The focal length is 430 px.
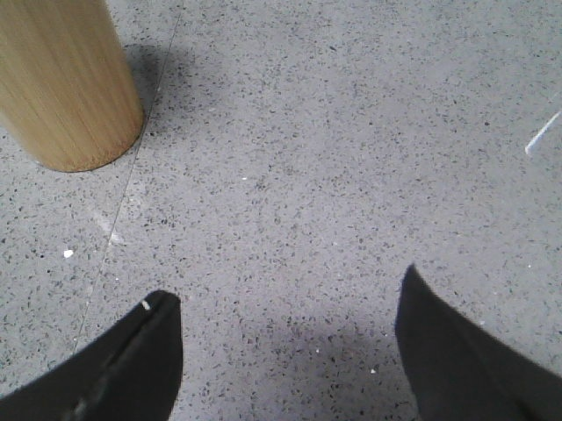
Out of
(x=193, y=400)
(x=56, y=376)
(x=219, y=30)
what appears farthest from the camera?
(x=219, y=30)

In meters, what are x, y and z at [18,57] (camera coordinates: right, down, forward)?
(-0.116, -0.064, 0.195)

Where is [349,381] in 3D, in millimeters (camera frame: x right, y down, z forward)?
(38, 95, 229)

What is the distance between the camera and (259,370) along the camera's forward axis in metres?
0.229

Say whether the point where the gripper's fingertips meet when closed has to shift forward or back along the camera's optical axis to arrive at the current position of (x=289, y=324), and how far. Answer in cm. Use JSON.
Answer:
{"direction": "forward", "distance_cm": 12.4}

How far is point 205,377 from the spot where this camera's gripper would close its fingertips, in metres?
0.132

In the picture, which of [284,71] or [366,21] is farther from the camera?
[366,21]

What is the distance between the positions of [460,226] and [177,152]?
189 mm

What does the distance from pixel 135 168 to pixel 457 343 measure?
0.241 m

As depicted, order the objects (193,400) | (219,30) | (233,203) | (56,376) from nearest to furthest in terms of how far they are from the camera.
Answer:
(56,376), (193,400), (233,203), (219,30)

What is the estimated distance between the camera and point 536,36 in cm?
35.7

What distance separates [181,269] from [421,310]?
179 mm

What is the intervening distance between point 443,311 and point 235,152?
0.706 ft

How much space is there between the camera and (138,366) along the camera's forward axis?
8.7cm

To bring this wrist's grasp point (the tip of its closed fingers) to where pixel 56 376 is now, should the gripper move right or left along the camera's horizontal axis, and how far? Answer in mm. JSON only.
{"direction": "left", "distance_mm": 41}

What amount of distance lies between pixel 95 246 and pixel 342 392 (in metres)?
0.162

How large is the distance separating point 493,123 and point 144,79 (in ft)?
0.834

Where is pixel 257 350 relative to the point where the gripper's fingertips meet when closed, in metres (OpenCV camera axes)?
(-0.014, 0.049, 0.117)

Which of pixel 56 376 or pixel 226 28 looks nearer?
pixel 56 376

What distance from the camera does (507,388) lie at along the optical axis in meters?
0.067

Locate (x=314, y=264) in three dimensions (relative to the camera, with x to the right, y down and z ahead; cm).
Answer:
(2.2, 3.8, 25.8)

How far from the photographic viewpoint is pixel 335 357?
0.234 metres

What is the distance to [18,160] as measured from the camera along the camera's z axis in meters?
0.281

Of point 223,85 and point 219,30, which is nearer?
point 223,85

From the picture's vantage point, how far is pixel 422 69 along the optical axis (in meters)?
0.334

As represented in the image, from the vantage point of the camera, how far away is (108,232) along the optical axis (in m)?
0.261

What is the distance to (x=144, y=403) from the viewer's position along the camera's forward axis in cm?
9.1
